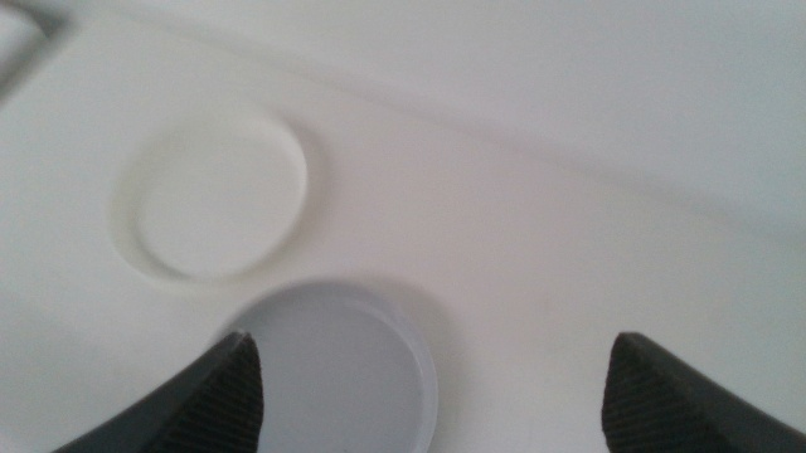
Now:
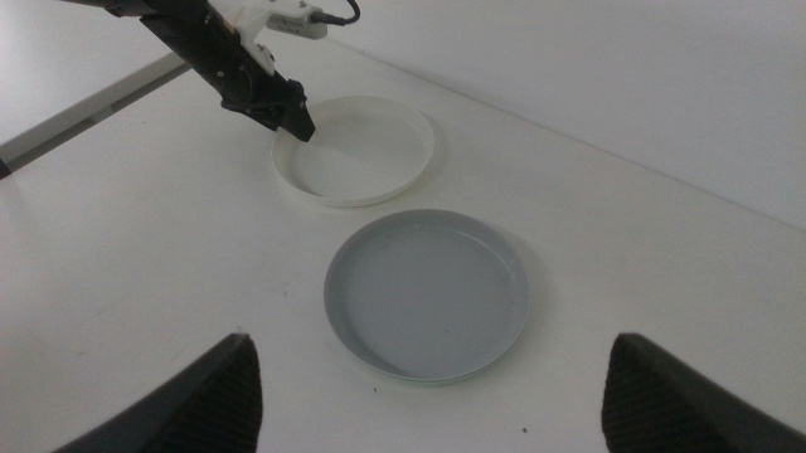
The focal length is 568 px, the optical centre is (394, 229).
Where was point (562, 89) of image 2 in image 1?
[450, 83]
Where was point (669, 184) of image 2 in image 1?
[592, 180]
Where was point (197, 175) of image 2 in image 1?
[27, 270]
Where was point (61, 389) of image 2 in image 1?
out of view
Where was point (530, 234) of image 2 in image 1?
[435, 284]
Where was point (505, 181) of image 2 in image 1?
[400, 211]
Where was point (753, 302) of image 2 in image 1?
[701, 336]
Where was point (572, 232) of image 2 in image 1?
[483, 271]
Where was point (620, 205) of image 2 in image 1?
[537, 222]
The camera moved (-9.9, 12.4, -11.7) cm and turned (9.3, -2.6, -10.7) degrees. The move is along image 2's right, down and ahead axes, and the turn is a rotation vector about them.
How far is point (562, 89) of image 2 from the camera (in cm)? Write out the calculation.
In image 1: (450, 83)
Lens distortion: small
With the camera's turn undone = (450, 83) rotated by (-9.3, 2.6, 10.7) degrees = (491, 192)
Disparity in y = 192 - 89 = 103 px
Pixels from centre = 192 - 229 = -37 px
Depth = (focal length * move down - pixels from centre * move ahead) / disparity = (568 * 12.4 - (-37) * (-11.7)) / 103 = (7043.2 - 432.9) / 103 = 6610.3 / 103 = 64.2 cm
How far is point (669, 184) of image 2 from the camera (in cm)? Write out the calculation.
In image 1: (592, 180)
Lens distortion: small
With the camera's turn undone = (592, 180) rotated by (-9.3, 2.6, 10.7) degrees = (619, 313)
Disparity in y = 313 - 184 = 129 px
Pixels from centre = 313 - 229 = 84 px
Depth = (focal length * move down - pixels from centre * move ahead) / disparity = (568 * 12.4 - 84 * (-11.7)) / 129 = (7043.2 - (-982.8)) / 129 = 8026 / 129 = 62.2 cm
